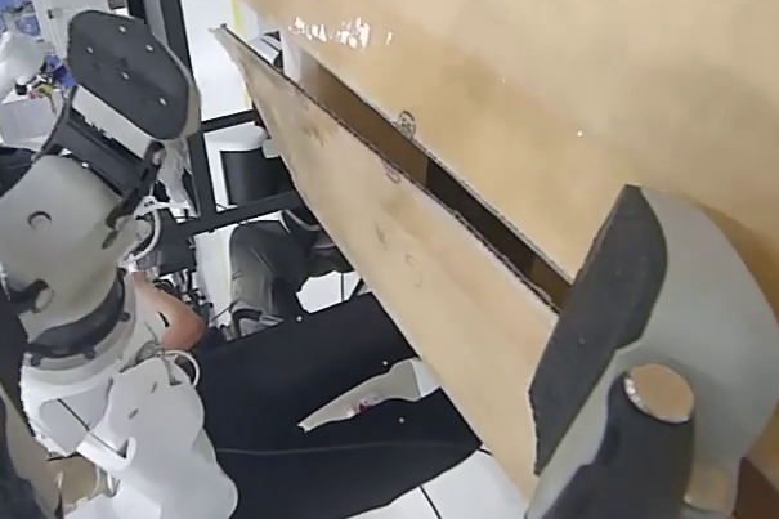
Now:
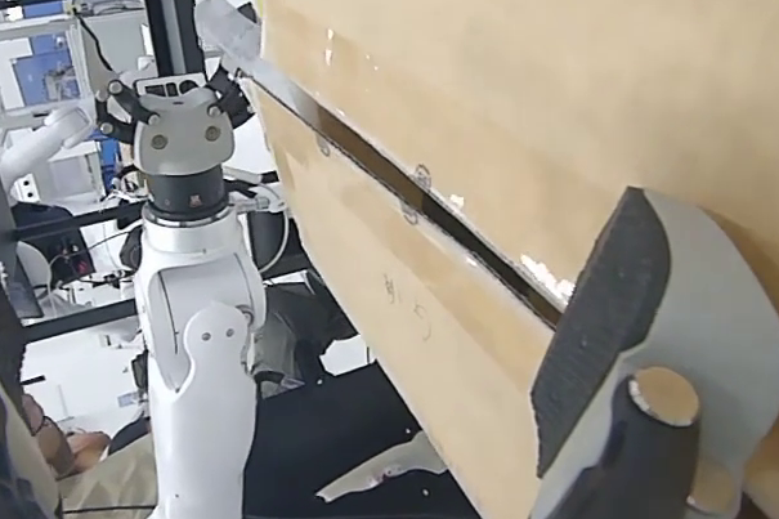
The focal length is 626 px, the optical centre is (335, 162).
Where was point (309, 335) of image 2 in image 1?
[286, 273]
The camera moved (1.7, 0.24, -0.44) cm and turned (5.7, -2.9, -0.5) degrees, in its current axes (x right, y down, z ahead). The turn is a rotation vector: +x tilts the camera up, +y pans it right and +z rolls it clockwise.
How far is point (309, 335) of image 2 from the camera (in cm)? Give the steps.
Same point in image 1: (286, 273)
Lens distortion: small
Corrected for the turn = (286, 273) rotated by (-5.7, 2.9, 0.5) degrees = (316, 338)
Disparity in x = 316 - 309 = 7 px, too small to triangulate
Estimated depth ≈ 135.0 cm
